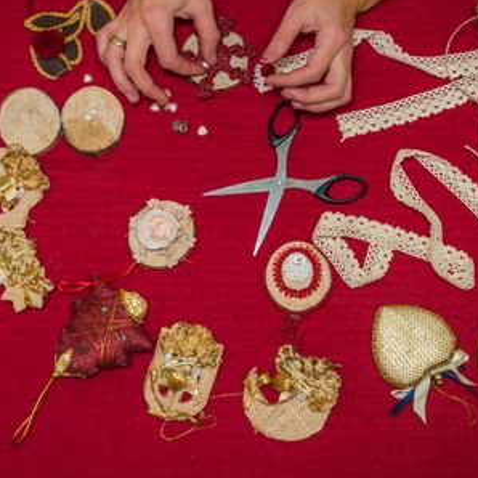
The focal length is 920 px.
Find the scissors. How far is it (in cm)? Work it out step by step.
Location: (286, 182)
Endpoints: (204, 194), (363, 178)
Span in the image = sqrt((363 - 204)**2 + (194 - 178)**2) = 160 px
Actual span ~ 16.1 cm
Distance from the camera = focal length * actual span / span in the image = 920 * 16.1 / 160 = 92.6 cm
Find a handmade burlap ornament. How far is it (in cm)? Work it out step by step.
Location: (95, 339)
Endpoints: (12, 441), (137, 294)
Span in the image = sqrt((137 - 12)**2 + (441 - 294)**2) = 193 px
Actual span ~ 18.7 cm
Distance from the camera = focal length * actual span / span in the image = 920 * 18.7 / 193 = 89.1 cm
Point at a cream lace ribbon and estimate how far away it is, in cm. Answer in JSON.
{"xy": [453, 68], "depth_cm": 96.1}
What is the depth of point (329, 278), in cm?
90.9
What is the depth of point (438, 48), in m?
0.980
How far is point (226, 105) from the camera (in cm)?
95.4
